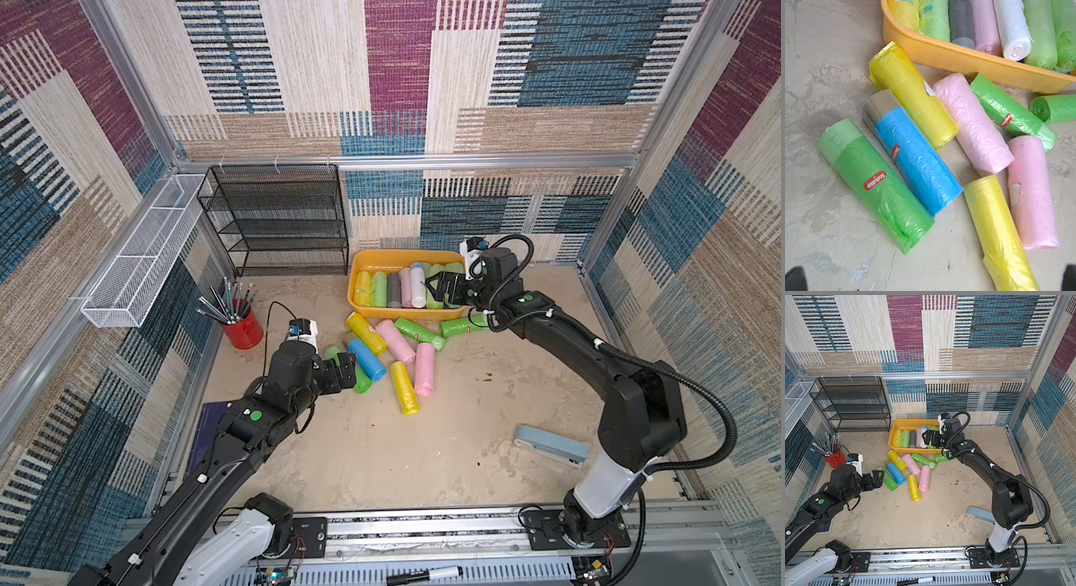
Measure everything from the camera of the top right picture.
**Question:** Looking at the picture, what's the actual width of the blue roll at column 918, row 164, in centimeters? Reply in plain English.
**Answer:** The width of the blue roll at column 918, row 164 is 4.4 cm.

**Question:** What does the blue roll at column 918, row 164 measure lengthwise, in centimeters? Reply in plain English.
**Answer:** The physical length of the blue roll at column 918, row 164 comes to roughly 14.4 cm.

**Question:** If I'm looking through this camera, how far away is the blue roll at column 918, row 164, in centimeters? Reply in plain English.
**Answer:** Along the camera's viewing axis, the blue roll at column 918, row 164 is 28.8 cm out.

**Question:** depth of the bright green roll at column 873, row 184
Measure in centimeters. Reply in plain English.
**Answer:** The camera is separated from the bright green roll at column 873, row 184 by 26.5 cm.

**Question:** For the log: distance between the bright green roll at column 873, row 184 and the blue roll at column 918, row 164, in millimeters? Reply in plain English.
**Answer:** The real-world distance between the bright green roll at column 873, row 184 and the blue roll at column 918, row 164 is approximately 53 mm.

